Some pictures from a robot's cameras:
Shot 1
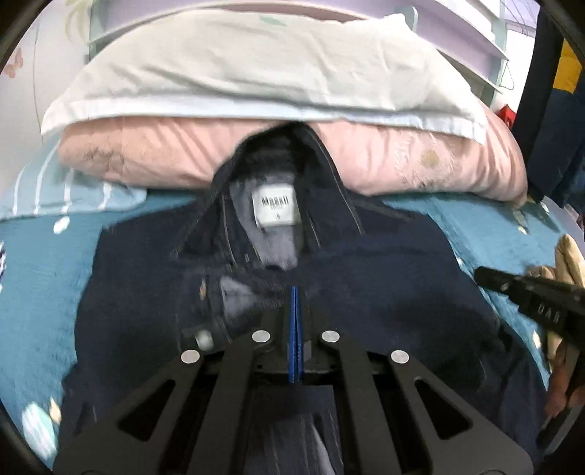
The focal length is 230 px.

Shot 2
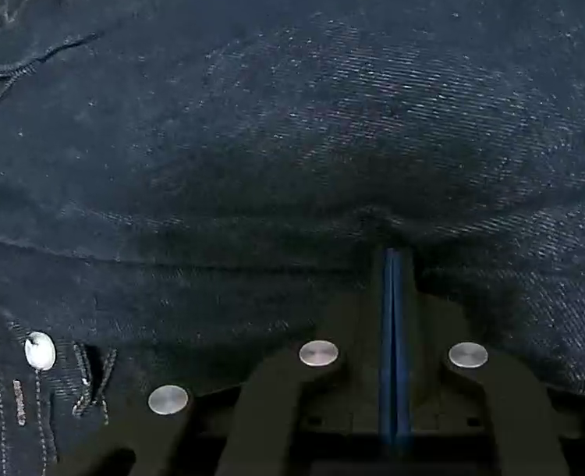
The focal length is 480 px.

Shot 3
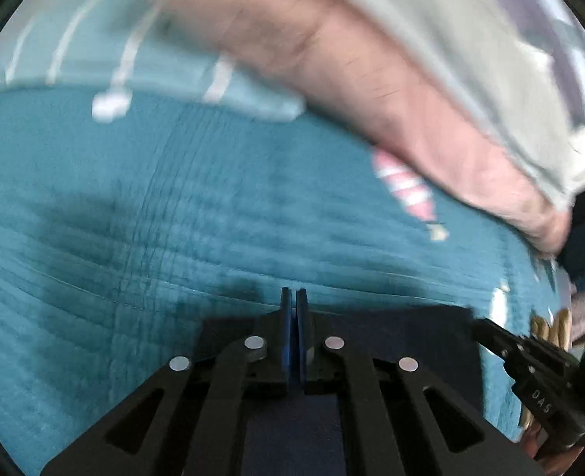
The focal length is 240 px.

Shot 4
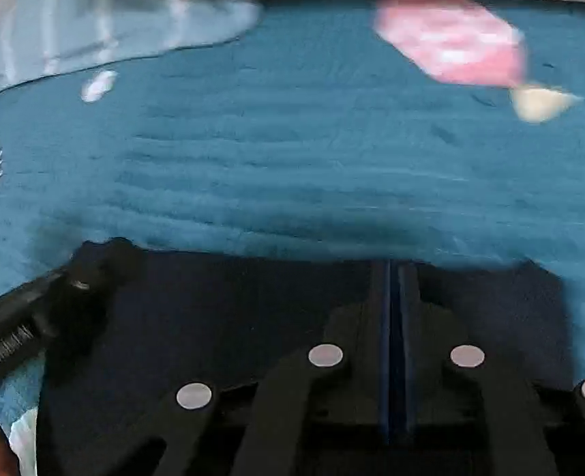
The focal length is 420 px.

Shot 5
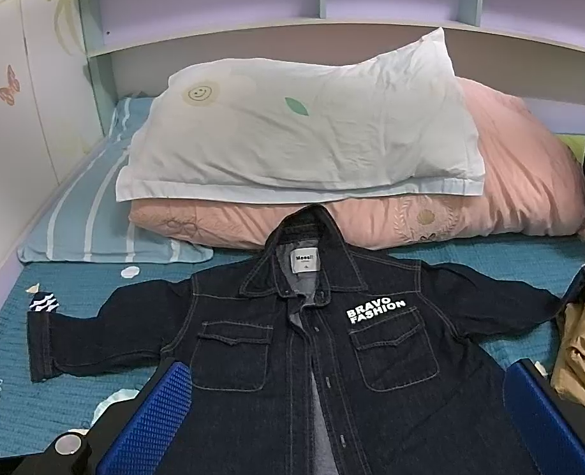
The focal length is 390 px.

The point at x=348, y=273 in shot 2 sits 12.9cm from the camera.
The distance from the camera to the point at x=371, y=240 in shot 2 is 12.6cm.
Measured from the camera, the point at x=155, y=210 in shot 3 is 14.0cm away.
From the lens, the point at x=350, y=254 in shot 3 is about 19.0cm away.
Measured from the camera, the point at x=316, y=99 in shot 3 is 18.6cm away.
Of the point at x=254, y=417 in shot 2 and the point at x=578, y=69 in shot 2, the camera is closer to the point at x=254, y=417 in shot 2.
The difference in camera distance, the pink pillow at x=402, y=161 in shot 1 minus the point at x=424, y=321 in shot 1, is 11.0cm.
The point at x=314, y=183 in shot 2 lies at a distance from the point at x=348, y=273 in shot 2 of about 2.6cm.
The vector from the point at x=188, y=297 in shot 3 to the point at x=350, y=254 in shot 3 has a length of 12.6cm.
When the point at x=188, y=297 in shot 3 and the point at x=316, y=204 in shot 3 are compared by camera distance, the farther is the point at x=316, y=204 in shot 3.
